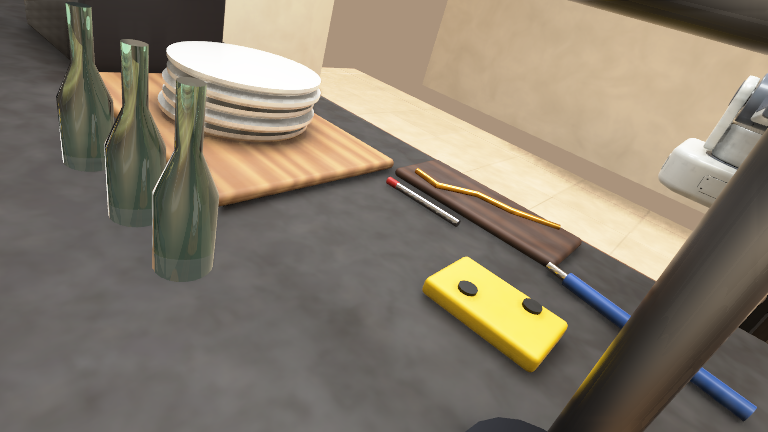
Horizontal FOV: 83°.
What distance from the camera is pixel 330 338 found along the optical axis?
1.279ft

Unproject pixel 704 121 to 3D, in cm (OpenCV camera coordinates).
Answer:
(300.0, -88.5, 404.9)

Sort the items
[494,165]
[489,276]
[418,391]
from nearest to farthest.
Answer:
[418,391], [489,276], [494,165]

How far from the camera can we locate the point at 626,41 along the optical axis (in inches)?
169.47

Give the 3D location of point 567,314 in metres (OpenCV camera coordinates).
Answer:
(0.221, 0.118, 0.520)

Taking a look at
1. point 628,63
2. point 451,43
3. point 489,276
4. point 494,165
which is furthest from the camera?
point 451,43

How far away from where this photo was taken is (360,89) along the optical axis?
15.848ft

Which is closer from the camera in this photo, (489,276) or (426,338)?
(426,338)

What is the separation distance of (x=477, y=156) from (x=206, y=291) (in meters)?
3.670

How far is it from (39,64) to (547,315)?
0.903 m

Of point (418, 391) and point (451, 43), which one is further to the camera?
point (451, 43)

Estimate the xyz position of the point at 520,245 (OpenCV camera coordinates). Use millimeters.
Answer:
(195, 42, 619)

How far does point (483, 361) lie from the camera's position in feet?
1.363

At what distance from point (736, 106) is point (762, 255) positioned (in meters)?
0.944

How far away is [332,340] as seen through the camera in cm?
38.9

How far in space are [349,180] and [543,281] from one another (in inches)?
12.56

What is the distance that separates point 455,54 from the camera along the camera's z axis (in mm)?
5518

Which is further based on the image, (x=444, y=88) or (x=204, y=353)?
(x=444, y=88)

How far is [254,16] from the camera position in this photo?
3.013 metres

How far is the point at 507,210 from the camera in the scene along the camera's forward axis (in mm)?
693

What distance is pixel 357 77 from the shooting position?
17.363 feet

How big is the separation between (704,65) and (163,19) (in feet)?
15.445

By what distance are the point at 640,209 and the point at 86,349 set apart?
14.029 ft
